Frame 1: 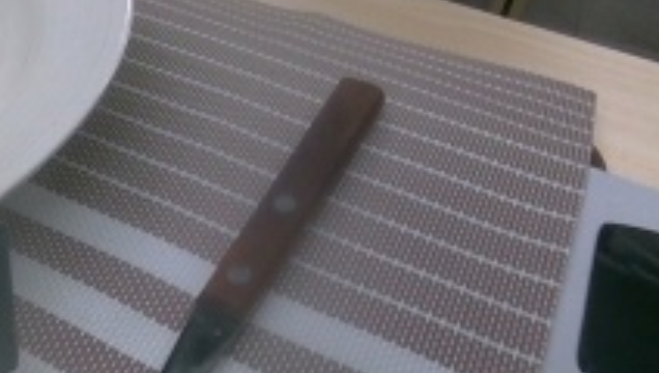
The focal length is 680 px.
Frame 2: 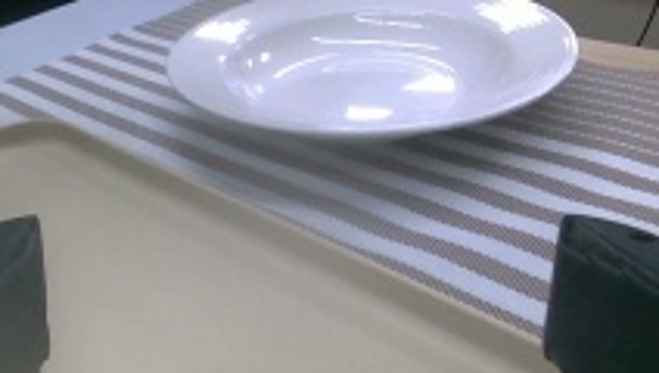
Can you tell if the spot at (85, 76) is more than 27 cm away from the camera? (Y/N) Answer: Y
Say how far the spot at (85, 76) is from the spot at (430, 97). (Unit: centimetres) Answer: 22.7
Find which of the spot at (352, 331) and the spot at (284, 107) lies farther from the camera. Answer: spot at (284, 107)
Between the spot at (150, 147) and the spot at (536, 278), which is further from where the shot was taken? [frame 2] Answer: spot at (150, 147)
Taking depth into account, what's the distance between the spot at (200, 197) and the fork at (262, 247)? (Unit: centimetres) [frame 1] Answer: 3.2
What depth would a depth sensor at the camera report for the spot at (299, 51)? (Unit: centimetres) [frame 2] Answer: 42.6
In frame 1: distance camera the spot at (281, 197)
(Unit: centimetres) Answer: 18.7
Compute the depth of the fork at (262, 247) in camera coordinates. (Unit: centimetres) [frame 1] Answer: 17.5
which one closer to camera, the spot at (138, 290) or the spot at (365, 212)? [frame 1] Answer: spot at (138, 290)
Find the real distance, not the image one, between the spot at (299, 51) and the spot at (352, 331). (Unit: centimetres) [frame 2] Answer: 23.8
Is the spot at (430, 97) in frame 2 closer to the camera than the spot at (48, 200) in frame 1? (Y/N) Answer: N
